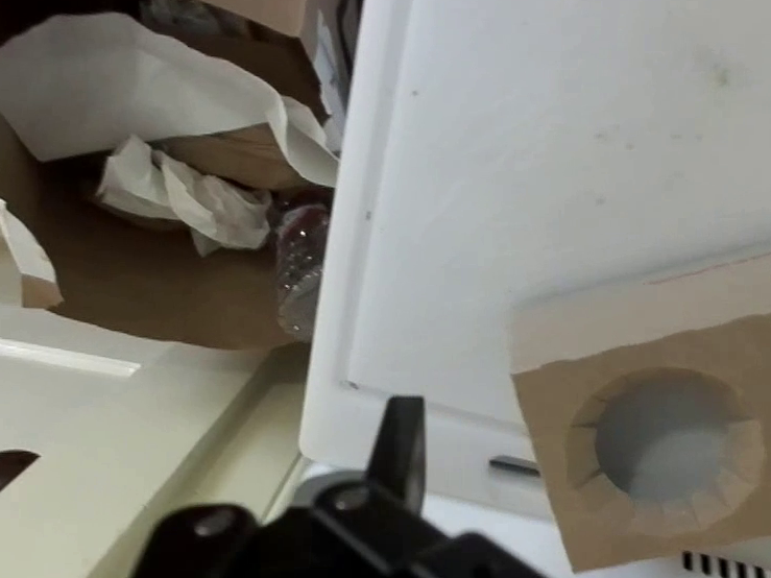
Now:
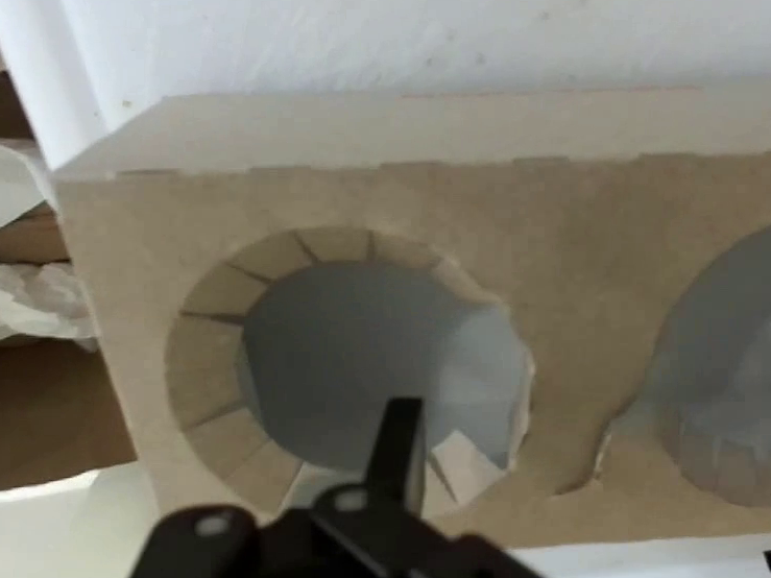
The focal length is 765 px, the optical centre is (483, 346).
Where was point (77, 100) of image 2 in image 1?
[390, 81]
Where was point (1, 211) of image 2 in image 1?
[205, 124]
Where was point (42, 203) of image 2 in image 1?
[240, 129]
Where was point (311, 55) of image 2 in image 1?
[538, 109]
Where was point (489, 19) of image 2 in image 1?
[649, 128]
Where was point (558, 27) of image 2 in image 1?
[686, 148]
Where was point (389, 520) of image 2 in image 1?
on the gripper
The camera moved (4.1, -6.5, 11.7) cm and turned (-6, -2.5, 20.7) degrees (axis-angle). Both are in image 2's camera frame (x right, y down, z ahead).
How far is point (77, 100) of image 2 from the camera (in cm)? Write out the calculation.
Match in image 1: (390, 81)
Lens distortion: small
With the camera's turn undone = (390, 81) rotated by (6, 2.5, -20.7) degrees = (315, 38)
Disparity in x = 315 - 77 = 238 px
Pixels from centre = 315 - 483 = -168 px
Depth = (focal length × move right - pixels from centre × move ahead) / disparity = (765 × 4.1 - (-168) × 11.7) / 238 = (3136.5 - (-1965.6)) / 238 = 5102.1 / 238 = 21.4 cm
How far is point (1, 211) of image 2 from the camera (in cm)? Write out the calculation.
Match in image 1: (205, 124)
Lens distortion: small
With the camera's turn undone = (205, 124) rotated by (6, 2.5, -20.7) degrees = (159, 151)
Disparity in x = 159 - 1 = 158 px
Pixels from centre = 159 - 483 = -324 px
Depth = (focal length × move right - pixels from centre × move ahead) / disparity = (765 × 4.1 - (-324) × 11.7) / 158 = (3136.5 - (-3790.8)) / 158 = 6927.3 / 158 = 43.8 cm
